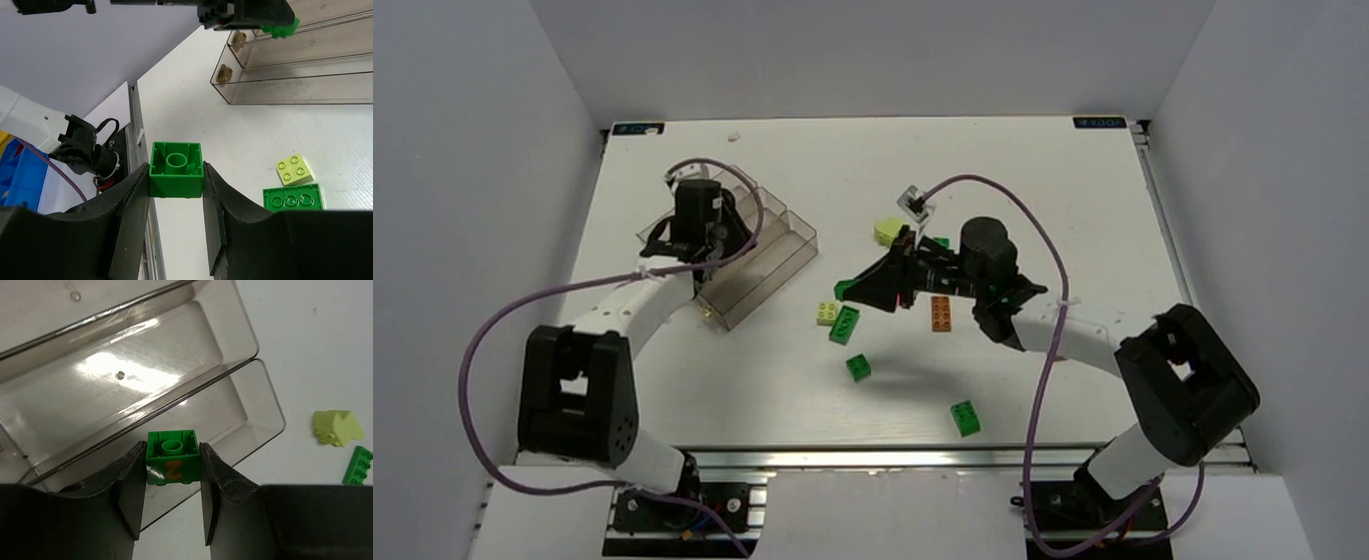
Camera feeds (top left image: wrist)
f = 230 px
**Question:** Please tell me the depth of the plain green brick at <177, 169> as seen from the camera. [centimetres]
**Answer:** 13.5 cm.

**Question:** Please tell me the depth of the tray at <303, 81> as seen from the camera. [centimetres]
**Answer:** 33.6 cm.

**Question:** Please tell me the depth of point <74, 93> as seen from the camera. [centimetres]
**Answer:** 69.9 cm.

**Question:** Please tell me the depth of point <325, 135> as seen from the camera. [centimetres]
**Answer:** 28.4 cm.

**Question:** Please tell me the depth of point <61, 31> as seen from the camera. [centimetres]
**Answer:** 56.9 cm.

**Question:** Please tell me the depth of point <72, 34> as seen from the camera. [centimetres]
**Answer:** 58.0 cm.

